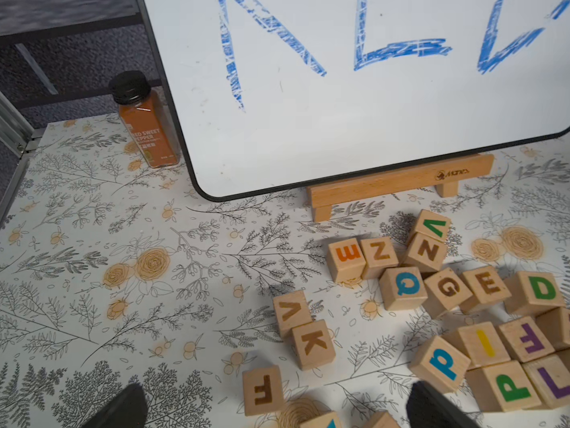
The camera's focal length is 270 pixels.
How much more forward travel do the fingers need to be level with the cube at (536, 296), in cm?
12.6 cm
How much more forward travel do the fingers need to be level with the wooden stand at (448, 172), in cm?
21.4 cm
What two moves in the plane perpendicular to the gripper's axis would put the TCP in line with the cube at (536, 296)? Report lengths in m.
right by 0.228 m, down by 0.058 m
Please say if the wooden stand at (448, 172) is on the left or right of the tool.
right
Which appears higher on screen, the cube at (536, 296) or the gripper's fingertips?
the cube at (536, 296)
